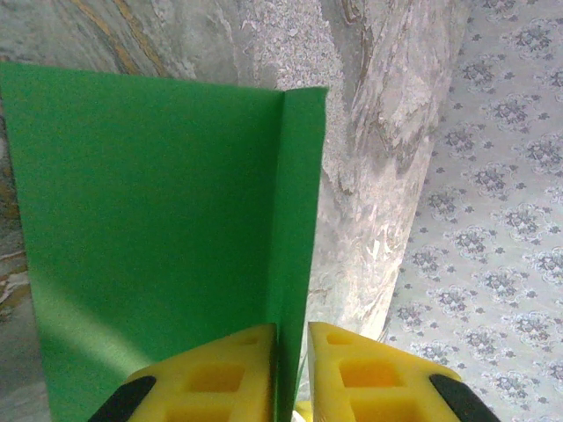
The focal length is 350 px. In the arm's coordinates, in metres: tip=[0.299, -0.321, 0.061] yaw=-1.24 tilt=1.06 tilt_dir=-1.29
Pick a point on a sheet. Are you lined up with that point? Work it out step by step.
Sheet: at (149, 220)
Where the gripper would land if lowered straight down: (180, 291)
Gap right in the image ≈ -0.004 m
Gap up in the image ≈ 0.028 m
Image right, in the arm's axes = (cos(yaw), sin(yaw)) = (cos(-1.24), sin(-1.24)) = (0.325, -0.946)
Image up, in the arm's axes = (-sin(yaw), cos(yaw)) = (0.946, 0.325)
Move = gap right × image right + gap up × image up = -0.004 × (0.325, -0.946) + 0.028 × (0.946, 0.325) = (0.025, 0.013) m
New position = tip + move = (0.299, -0.321) + (0.025, 0.013) = (0.324, -0.308) m
Length of the move = √(0.025² + 0.013²) = 0.028 m
Lined up (within 0.02 m)? 0.028 ≥ 0.02, so no
